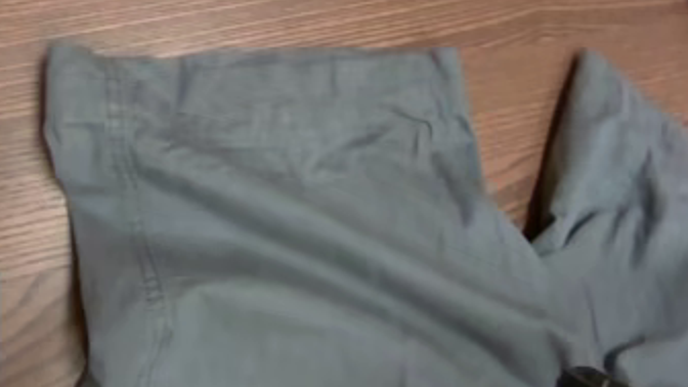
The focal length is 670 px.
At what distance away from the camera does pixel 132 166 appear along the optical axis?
14.87 inches

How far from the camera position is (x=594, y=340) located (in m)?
0.499

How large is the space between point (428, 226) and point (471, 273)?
0.145 feet

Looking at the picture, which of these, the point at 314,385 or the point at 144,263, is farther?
the point at 314,385

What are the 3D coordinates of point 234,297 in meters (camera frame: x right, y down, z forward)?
(-0.067, 0.062, 0.398)

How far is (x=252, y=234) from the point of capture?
0.407 meters

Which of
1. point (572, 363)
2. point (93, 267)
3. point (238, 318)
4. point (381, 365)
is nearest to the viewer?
point (93, 267)

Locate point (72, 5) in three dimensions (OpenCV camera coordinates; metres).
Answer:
(-0.162, -0.113, 0.374)

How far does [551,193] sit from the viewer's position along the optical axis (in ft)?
1.643

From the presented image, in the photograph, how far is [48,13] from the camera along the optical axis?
366 millimetres

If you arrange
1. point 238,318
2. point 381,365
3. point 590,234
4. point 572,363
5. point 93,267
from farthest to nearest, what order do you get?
point 590,234
point 572,363
point 381,365
point 238,318
point 93,267

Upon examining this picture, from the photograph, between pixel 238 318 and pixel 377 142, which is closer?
pixel 238 318

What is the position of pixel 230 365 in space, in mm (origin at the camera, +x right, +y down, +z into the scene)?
(-68, 101, 393)

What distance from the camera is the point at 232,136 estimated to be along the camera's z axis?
0.408 m

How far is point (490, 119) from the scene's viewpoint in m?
0.494

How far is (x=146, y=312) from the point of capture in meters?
0.374

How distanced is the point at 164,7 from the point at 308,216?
15.9 centimetres

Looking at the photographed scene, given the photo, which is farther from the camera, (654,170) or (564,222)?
(654,170)

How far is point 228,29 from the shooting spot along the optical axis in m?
0.414

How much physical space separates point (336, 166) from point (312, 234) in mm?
47

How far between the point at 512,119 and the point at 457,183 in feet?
0.235

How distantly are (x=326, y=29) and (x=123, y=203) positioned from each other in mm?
179

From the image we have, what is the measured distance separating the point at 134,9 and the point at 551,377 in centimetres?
36.7
